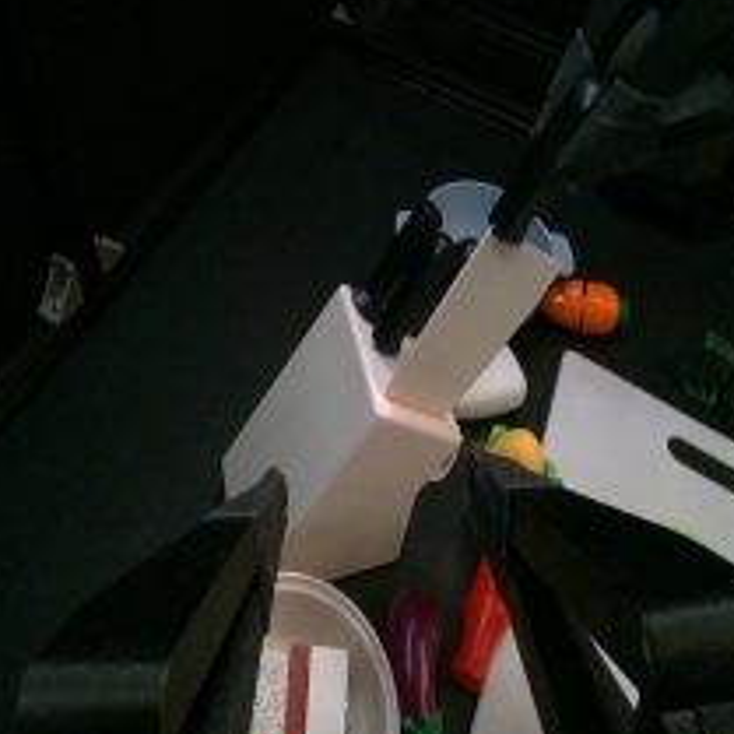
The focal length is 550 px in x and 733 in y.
What is the range offset of the spot at pixel (x=419, y=61) behind the spot at pixel (x=201, y=619)?
Options: 1995mm | 598mm | 1093mm | 328mm
Answer:
598mm
Tell me the distance from the viewpoint to the spot at pixel (x=532, y=89).
Options: 711mm | 1221mm
Answer:
711mm
depth check: the spot at pixel (x=75, y=12) vs the spot at pixel (x=419, y=93), which is farther
Options: the spot at pixel (x=75, y=12) | the spot at pixel (x=419, y=93)
Answer:
the spot at pixel (x=419, y=93)
Need depth of the spot at pixel (x=296, y=159) from the camera.
Options: 573mm | 268mm
Answer:
573mm
